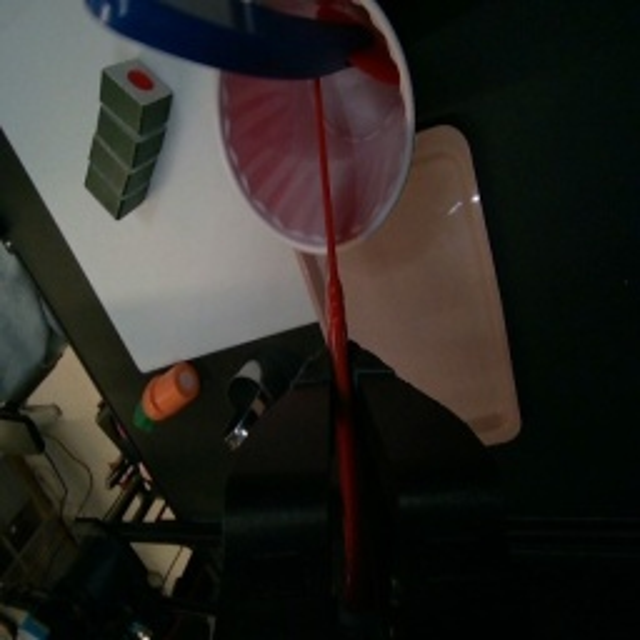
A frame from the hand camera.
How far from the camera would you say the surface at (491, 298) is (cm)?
It's about 30.4 cm away.
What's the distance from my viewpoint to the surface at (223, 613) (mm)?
Roughly 65 mm.
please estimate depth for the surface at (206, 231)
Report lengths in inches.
Close to 14.6 in.
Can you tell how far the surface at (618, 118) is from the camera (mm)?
Maybe 235 mm.
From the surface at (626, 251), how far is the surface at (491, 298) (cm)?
That's roughly 8.8 cm.
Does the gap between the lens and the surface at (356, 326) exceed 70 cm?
Nope.
